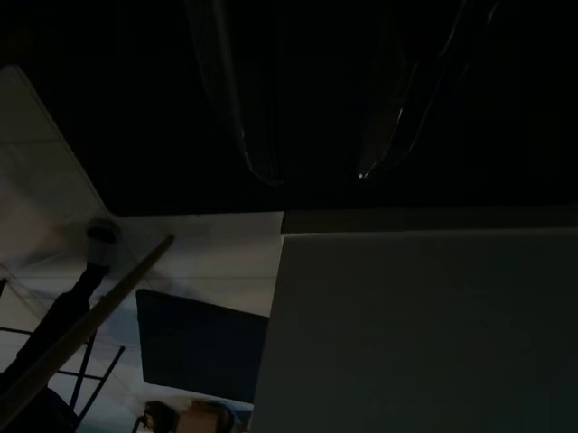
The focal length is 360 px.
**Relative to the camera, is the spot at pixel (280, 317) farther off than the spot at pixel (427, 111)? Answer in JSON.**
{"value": true}

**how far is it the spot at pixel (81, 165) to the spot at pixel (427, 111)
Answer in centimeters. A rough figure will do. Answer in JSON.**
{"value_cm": 108}

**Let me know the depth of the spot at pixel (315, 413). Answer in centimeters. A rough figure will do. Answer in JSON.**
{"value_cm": 63}

